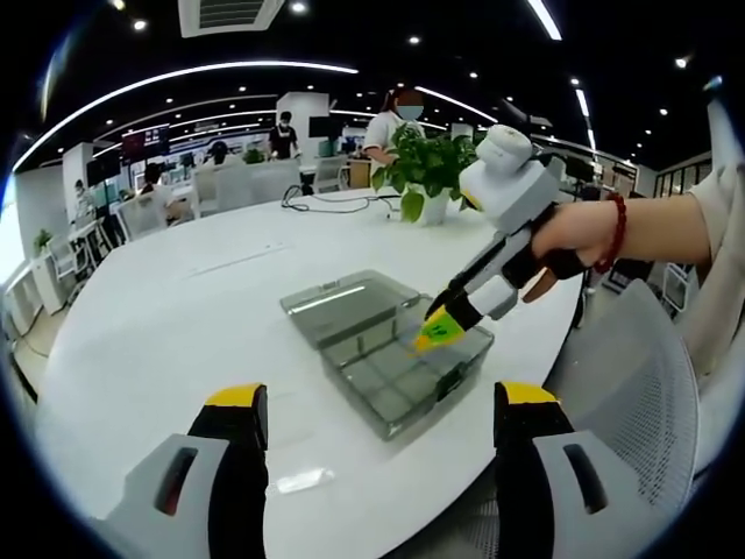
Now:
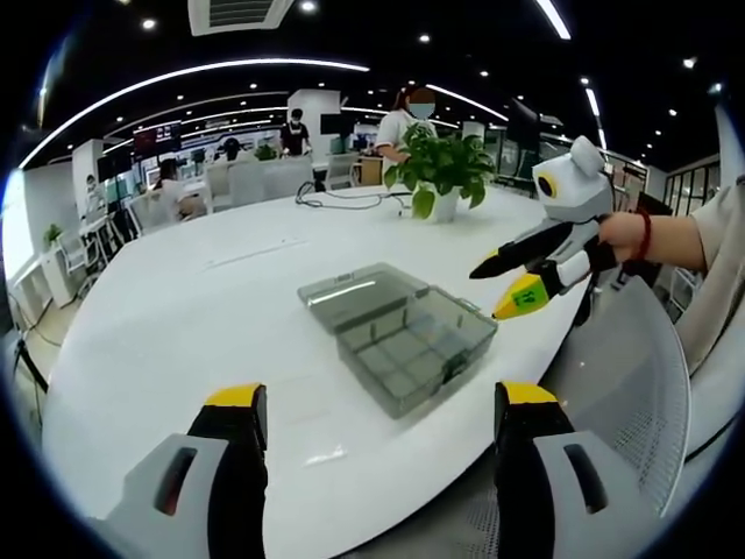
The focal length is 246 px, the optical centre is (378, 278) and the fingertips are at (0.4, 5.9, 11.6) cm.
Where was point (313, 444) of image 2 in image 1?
[299, 468]
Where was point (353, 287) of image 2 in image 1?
[339, 294]
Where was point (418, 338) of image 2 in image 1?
[409, 350]
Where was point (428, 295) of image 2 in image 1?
[419, 304]
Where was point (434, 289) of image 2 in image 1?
[425, 297]
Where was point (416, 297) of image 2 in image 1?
[405, 307]
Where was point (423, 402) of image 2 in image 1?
[415, 422]
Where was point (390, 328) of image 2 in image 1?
[379, 341]
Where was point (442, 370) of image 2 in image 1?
[436, 387]
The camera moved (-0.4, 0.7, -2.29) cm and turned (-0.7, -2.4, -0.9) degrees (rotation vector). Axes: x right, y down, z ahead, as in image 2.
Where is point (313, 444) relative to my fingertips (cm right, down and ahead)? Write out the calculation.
In image 1: (299, 468)
Lens distortion: too large to triangulate
Depth by eye: about 18.4 cm
Right of the camera: about -6.1 cm
Down from the camera: about 15.3 cm
From the fingertips = (right, down, depth) - fingertips = (-6.1, 15.3, 18.4) - (0.4, 5.9, 11.6) = (-6.5, 9.4, 6.8) cm
Between the fingers? no
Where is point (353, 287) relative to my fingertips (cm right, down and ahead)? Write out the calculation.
In image 1: (339, 294)
Lens distortion: small
Without the rotation = (339, 294) rotated by (0.7, 2.4, 0.9) degrees = (349, 290)
Shift in x = 349 - 353 = -4 px, too small to triangulate
Depth by eye: about 37.1 cm
Right of the camera = (x - centre x) * depth / focal length = (353 - 378) * 37.1 / 246 = -3.8 cm
Down from the camera = (y - centre y) * depth / focal length = (287 - 278) * 37.1 / 246 = 1.4 cm
From the fingertips = (right, down, depth) - fingertips = (-3.8, 1.4, 37.1) - (0.4, 5.9, 11.6) = (-4.2, -4.5, 25.5) cm
Between the fingers? no
